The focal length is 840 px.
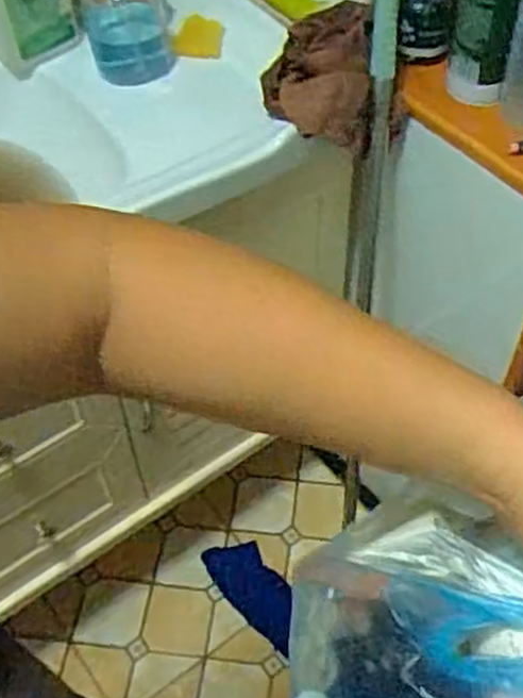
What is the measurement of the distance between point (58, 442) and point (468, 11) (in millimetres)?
652

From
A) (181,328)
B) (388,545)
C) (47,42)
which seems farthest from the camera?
(47,42)

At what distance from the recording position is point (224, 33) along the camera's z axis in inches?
40.89

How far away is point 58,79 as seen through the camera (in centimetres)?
101.2

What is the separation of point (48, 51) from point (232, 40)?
0.218m

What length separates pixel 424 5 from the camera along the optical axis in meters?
0.880

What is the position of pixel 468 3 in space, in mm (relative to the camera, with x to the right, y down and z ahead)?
(212, -355, 841)

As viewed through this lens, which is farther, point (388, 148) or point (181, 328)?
point (388, 148)

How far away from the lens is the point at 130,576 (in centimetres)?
142.0

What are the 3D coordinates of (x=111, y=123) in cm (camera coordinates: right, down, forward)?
(-18.0, -27.1, 102.0)

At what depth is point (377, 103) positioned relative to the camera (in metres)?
0.887

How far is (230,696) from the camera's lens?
131.0 cm

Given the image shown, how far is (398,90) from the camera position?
2.894ft

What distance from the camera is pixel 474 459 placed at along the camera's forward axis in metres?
0.314

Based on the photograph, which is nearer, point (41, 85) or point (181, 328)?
point (181, 328)

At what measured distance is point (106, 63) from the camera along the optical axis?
100.5 centimetres

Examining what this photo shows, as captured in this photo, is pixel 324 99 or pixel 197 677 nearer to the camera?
pixel 324 99

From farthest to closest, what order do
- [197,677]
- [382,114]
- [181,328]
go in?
[197,677], [382,114], [181,328]

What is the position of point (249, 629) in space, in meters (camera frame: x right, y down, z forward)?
(-0.018, 0.450, 1.359)

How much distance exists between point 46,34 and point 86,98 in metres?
0.082

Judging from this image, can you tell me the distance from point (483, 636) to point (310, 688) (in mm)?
79

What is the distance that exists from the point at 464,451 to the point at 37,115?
0.866 m

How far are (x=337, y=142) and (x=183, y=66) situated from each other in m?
0.259
